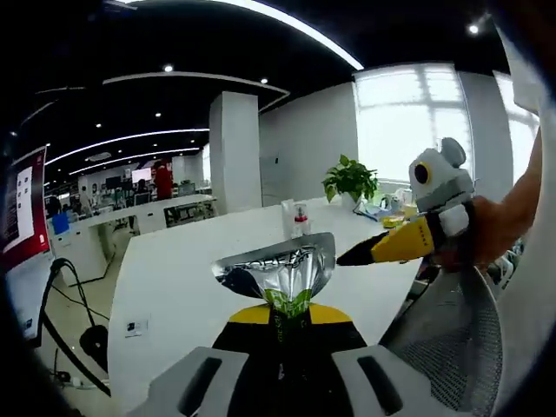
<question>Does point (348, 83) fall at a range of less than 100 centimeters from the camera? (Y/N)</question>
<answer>N</answer>
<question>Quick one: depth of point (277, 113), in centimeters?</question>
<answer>341.8 centimeters</answer>
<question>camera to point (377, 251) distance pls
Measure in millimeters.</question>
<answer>110 millimeters</answer>
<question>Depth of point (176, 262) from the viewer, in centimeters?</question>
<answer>53.4 centimeters</answer>
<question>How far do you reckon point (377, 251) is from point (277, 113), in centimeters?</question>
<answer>400.8 centimeters</answer>
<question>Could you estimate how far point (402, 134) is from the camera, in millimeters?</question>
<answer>1938 millimeters</answer>
